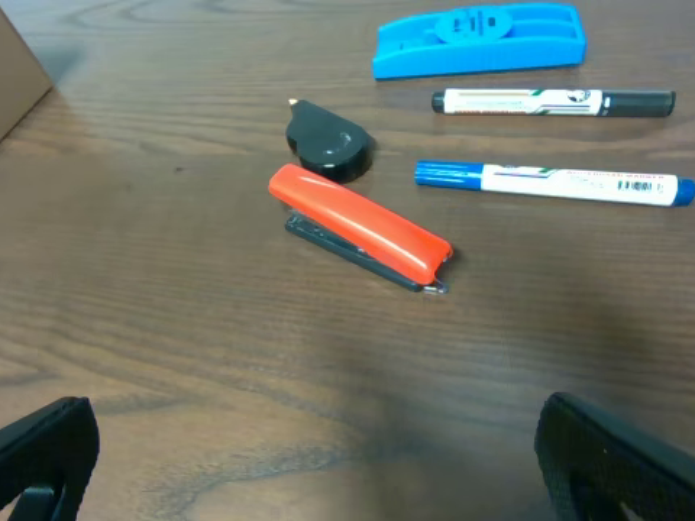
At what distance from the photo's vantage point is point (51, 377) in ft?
0.801

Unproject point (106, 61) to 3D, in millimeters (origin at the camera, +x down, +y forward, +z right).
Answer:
(-205, 462, -248)

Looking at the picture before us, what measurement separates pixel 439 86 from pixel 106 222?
0.257 metres

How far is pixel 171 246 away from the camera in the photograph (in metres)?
0.291

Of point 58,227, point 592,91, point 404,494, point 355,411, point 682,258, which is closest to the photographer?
point 404,494

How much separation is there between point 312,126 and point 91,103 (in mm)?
240

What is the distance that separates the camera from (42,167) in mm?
365

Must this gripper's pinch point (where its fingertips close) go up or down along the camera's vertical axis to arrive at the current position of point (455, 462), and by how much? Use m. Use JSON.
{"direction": "down", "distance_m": 0.048}

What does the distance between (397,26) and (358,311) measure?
247 mm

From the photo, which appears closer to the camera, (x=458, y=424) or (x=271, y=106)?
(x=458, y=424)

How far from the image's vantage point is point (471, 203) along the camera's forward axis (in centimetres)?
27.7

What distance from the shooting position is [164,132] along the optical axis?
1.207ft

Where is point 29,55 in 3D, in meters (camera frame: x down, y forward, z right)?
(-0.193, 0.415, -0.299)

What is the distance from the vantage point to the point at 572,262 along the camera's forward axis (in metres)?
0.244

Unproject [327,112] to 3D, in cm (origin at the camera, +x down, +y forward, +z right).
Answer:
(-10.2, 32.3, -1.4)

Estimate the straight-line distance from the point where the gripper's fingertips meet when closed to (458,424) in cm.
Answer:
12.7

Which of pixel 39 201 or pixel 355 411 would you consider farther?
pixel 39 201

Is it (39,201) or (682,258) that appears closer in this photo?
(682,258)

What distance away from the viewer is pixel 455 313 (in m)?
0.236

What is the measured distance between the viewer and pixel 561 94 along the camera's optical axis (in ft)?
0.983

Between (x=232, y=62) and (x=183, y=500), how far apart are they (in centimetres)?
35.9

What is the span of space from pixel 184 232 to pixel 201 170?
5.9 centimetres

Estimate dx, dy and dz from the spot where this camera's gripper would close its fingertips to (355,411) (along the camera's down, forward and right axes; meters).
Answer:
(0.034, 0.118, 0.011)

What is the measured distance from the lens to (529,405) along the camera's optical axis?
205 millimetres

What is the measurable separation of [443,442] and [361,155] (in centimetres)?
17.4

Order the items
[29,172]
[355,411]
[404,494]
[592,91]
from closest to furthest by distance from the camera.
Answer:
[404,494]
[355,411]
[592,91]
[29,172]

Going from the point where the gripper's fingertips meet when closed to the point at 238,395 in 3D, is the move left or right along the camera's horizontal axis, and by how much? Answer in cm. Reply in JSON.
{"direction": "left", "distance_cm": 4.6}
